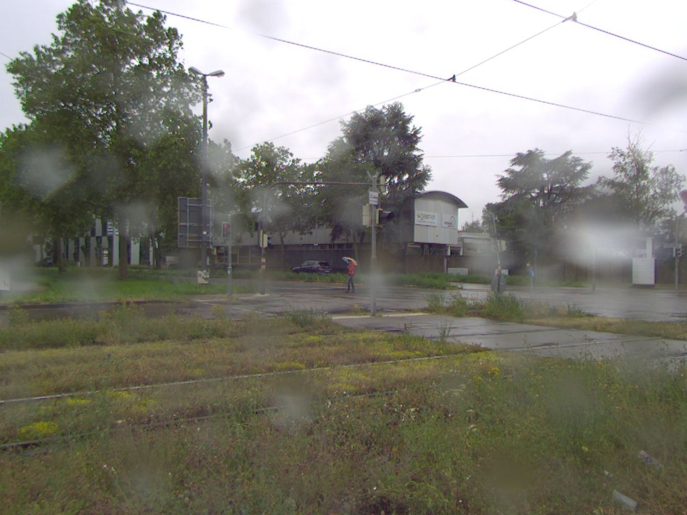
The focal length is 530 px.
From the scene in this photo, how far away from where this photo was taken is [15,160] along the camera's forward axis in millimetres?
32037

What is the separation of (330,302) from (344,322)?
5553mm

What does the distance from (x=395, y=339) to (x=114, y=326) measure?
16.8 ft

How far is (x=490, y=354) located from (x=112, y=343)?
598cm

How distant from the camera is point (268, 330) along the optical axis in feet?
35.0

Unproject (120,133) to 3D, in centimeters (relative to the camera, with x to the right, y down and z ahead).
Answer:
(-1357, -722, 3132)

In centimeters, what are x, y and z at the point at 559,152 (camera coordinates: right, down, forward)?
(3122, -1474, 7916)

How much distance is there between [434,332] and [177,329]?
4.88m

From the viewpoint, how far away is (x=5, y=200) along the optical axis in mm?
36467

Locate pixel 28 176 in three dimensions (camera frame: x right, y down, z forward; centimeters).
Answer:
(-1931, -476, 3124)

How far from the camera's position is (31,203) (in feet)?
101

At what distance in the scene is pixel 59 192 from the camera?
124 feet

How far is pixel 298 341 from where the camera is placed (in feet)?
28.2

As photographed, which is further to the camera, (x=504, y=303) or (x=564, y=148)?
(x=564, y=148)

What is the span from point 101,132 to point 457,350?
3106cm

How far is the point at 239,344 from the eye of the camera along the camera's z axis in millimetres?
8722

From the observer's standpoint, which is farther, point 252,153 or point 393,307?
point 252,153

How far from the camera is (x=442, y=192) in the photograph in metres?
64.0

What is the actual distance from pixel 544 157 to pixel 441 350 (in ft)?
254

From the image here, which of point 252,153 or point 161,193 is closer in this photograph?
point 161,193

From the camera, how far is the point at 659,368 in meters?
6.96

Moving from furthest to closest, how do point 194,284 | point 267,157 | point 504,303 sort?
point 267,157
point 194,284
point 504,303

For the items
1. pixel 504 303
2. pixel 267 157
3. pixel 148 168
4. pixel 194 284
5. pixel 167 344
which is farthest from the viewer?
pixel 267 157
